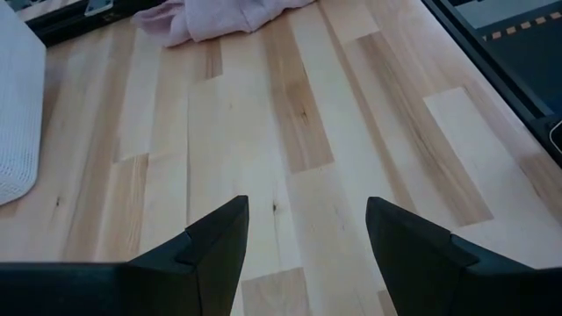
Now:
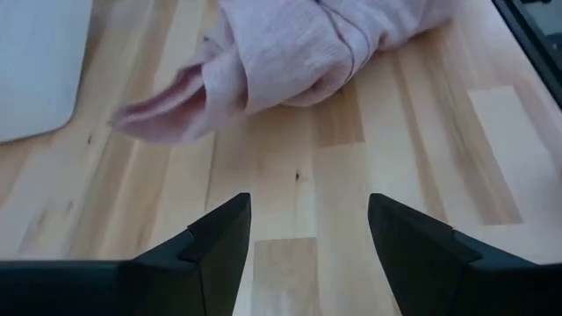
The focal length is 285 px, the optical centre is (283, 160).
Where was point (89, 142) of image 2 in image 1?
[57, 204]
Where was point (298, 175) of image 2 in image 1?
[275, 207]
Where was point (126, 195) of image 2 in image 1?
[103, 254]
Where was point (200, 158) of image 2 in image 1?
[175, 203]
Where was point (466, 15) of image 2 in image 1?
[410, 24]
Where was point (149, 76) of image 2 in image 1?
[113, 126]
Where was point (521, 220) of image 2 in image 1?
[491, 217]
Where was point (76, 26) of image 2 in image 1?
[30, 86]
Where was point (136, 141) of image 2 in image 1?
[108, 196]
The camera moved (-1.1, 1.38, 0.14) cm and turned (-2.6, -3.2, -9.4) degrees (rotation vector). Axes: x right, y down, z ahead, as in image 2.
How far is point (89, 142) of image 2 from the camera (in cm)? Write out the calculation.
Same point in image 1: (57, 204)
Lens distortion: small
Without the rotation = (57, 204) rotated by (2.6, 3.2, 9.4) degrees = (80, 155)
Disparity in y = 155 - 142 = 13 px
Pixels from centre = 155 - 160 = -5 px
Depth = (focal length · move down - pixels from centre · move ahead) / disparity = (285 · 1.38 - (-5) · 0.14) / 13 = (393.3 - (-0.7)) / 13 = 394 / 13 = 30.3 cm
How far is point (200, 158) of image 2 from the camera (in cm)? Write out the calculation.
Same point in image 1: (175, 203)
Lens distortion: small
Without the rotation = (175, 203) rotated by (2.6, 3.2, 9.4) degrees = (189, 173)
Disparity in y = 173 - 158 = 15 px
Pixels from centre = 173 - 160 = 13 px
Depth = (focal length · move down - pixels from centre · move ahead) / disparity = (285 · 1.38 - 13 · 0.14) / 15 = (393.3 - 1.82) / 15 = 391.48 / 15 = 26.1 cm
